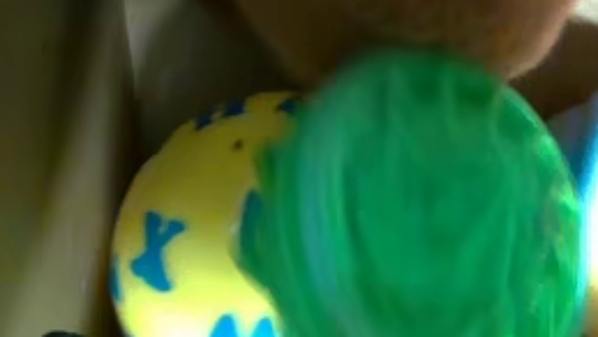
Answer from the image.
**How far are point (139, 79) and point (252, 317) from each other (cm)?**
A string stretched from point (139, 79) to point (252, 317) would measure 7.5 cm.

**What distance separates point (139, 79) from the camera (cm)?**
Point (139, 79) sits 17.9 cm from the camera.

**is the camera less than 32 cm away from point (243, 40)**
yes

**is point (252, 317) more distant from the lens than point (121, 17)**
no

